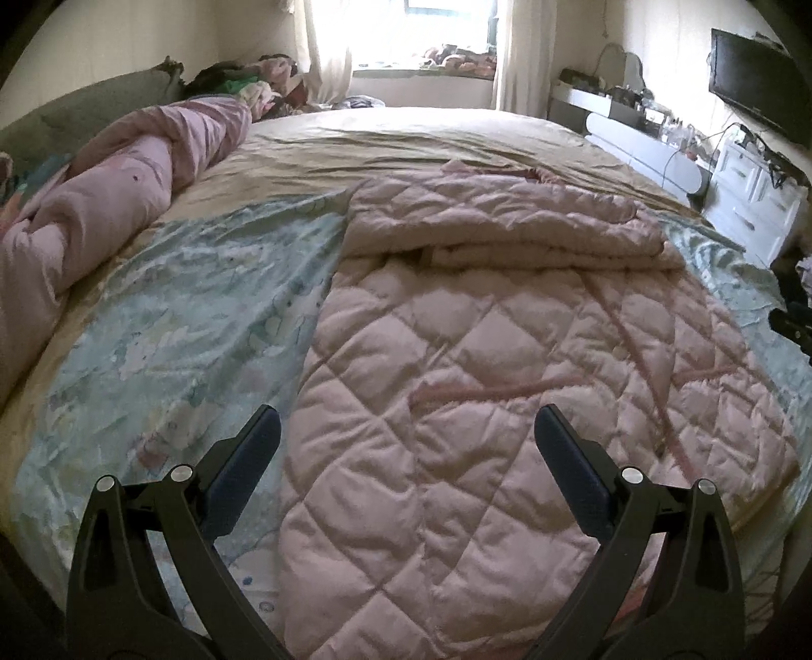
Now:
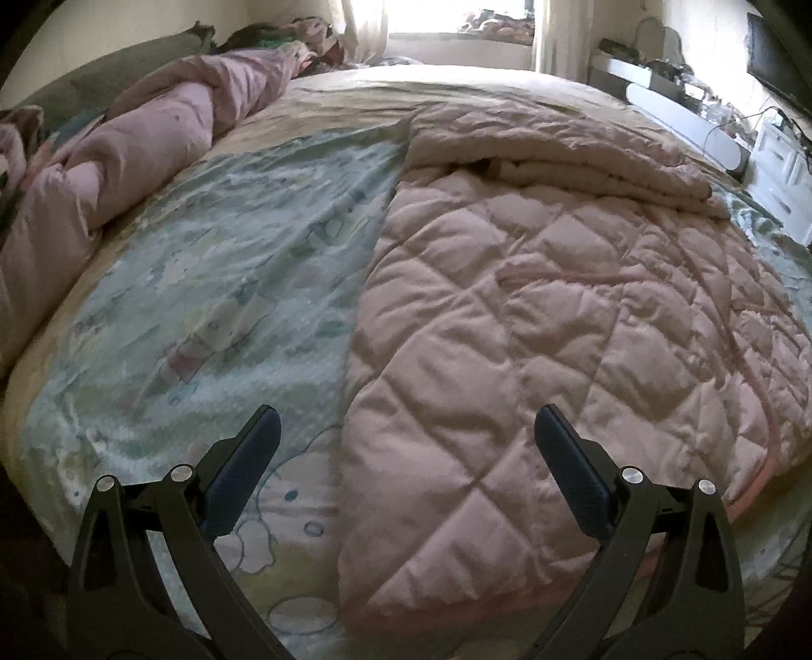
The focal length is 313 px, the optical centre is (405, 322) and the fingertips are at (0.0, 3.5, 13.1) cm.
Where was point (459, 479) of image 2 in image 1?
[363, 586]
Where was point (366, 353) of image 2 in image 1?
[292, 479]
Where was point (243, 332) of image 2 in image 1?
[197, 435]
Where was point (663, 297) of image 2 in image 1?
[581, 404]
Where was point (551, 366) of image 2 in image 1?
[450, 492]
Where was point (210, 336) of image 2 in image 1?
[171, 435]
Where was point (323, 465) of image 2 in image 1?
[269, 559]
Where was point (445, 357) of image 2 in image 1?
[354, 489]
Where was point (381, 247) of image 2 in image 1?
[310, 362]
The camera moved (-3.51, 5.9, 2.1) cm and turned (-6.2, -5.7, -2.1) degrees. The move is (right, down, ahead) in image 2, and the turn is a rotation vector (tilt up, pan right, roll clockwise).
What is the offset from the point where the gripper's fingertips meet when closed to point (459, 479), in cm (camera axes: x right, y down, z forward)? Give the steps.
In image 1: (363, 586)
Lens distortion: too large to triangulate
Depth by eye ≈ 11.3 cm
Right of the camera ≈ 2.1 cm
Down from the camera ≈ 6.3 cm
Offset = (right, down, depth) − fingertips = (2.1, 6.3, 11.3) − (0.0, 3.5, 13.1) = (2.1, 2.8, -1.8) cm
Would the fingertips close on that exact spot? no
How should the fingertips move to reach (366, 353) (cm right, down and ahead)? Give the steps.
In image 1: (292, 479)
Lens distortion: too large to triangulate
Depth by eye ≈ 16.0 cm
Right of the camera = (x − centre x) × depth ÷ focal length = (366 − 405) × 16.0 ÷ 313 = -2.0 cm
Down from the camera = (y − centre y) × depth ÷ focal length = (353 − 322) × 16.0 ÷ 313 = 1.6 cm
Offset = (right, down, depth) − fingertips = (-2.0, 1.6, 16.0) − (0.0, 3.5, 13.1) = (-2.0, -1.9, 2.9) cm
Would the fingertips close on that exact spot? no
